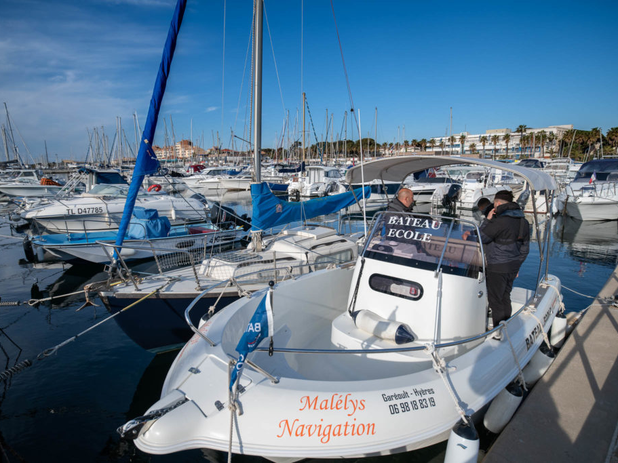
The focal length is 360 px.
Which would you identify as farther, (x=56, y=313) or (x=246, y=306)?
(x=56, y=313)

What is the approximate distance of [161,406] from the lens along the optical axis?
2672mm

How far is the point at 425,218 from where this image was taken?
13.8 feet

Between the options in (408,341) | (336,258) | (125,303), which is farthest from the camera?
(336,258)

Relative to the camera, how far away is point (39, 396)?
522 cm

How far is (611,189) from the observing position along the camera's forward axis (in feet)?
62.9

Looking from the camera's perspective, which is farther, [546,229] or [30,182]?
[30,182]

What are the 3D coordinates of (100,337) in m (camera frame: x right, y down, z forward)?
(-4.14, 2.12, 7.12)

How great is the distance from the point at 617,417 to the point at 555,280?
2.94 meters

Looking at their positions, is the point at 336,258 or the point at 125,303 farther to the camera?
the point at 336,258

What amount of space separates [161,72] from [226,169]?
31543mm

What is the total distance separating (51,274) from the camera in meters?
11.3

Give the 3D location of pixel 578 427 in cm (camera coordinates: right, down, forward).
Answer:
(238, 173, 325)

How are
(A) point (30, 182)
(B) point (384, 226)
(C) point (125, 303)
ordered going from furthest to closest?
(A) point (30, 182) > (C) point (125, 303) > (B) point (384, 226)

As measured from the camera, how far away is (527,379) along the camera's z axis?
424 cm

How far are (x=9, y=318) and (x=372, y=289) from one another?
859 centimetres

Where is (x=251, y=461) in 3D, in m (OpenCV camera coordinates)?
(-0.61, 2.44, 3.84)

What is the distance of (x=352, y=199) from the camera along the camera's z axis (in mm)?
8131

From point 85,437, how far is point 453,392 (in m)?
4.37

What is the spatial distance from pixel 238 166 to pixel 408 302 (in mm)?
38519

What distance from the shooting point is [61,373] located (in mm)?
5814

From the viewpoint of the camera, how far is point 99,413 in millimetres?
4869

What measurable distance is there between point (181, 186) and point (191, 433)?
1491 centimetres
